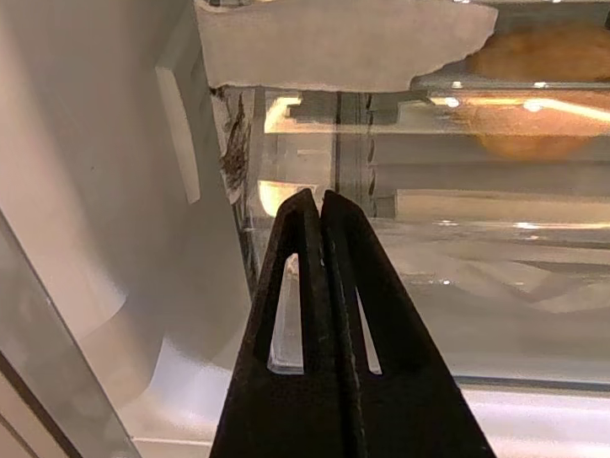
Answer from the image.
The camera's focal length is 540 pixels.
Q: please estimate depth for the spot at x=27, y=456
A) 6.8 cm
B) 29.7 cm
C) 14.2 cm
A: B)
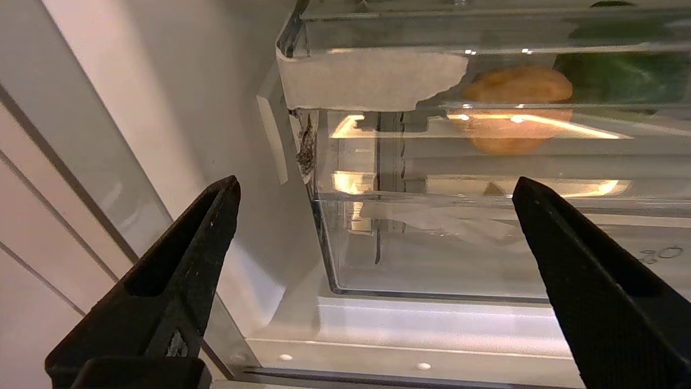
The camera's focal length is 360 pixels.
Q: please estimate depth for the spot at x=72, y=107
A) 19.8 cm
B) 11.4 cm
C) 34.5 cm
A: B)
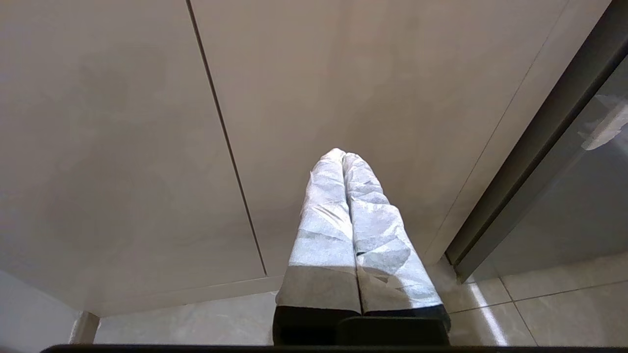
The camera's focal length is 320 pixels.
Q: please estimate depth for the cabinet door at x=123, y=147
A) 22.0 cm
B) 10.5 cm
C) 46.0 cm
A: C)
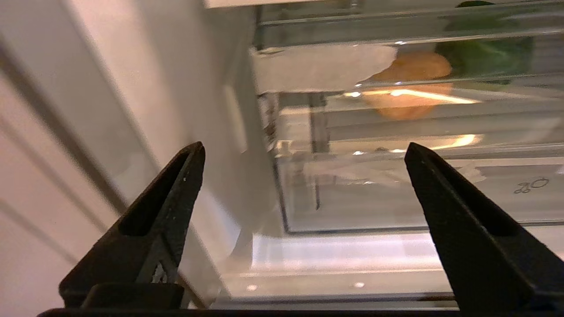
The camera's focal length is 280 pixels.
Q: please estimate depth for the spot at x=77, y=233
A) 11.8 cm
B) 3.4 cm
C) 6.4 cm
D) 21.9 cm
A: D)
